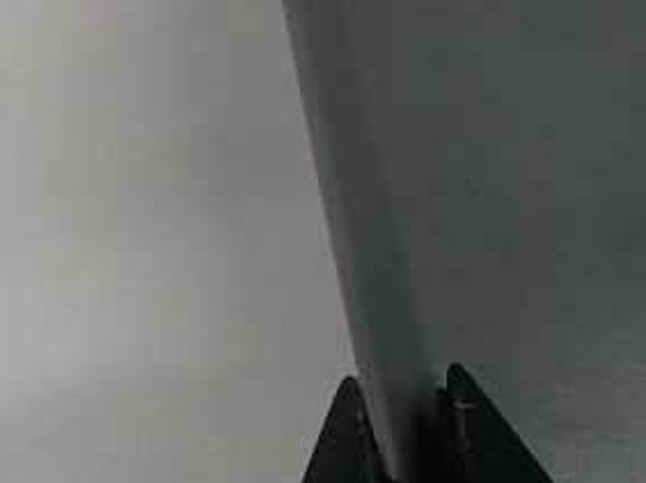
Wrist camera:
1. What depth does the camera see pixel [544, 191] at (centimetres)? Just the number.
11.5
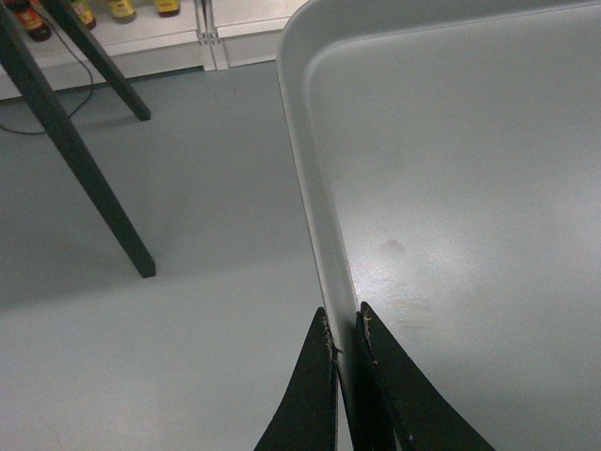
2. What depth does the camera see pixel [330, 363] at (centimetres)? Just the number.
7.6
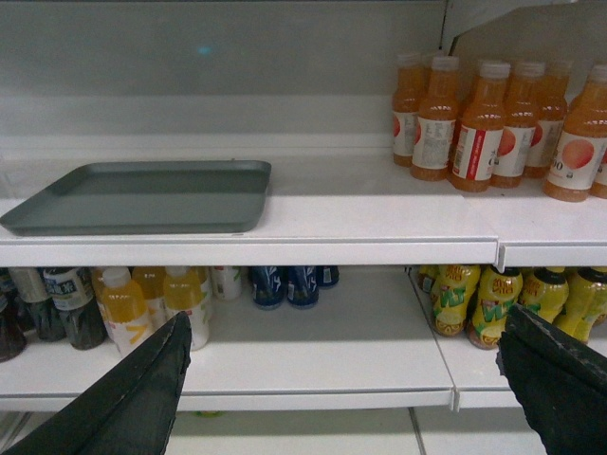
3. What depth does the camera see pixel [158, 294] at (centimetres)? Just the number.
67.5
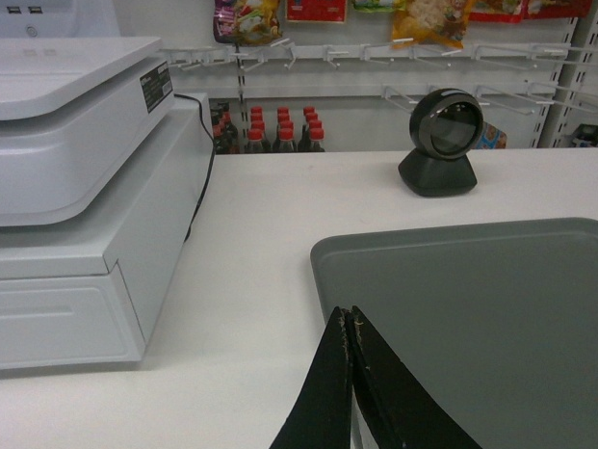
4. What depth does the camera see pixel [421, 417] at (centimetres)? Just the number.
6.3
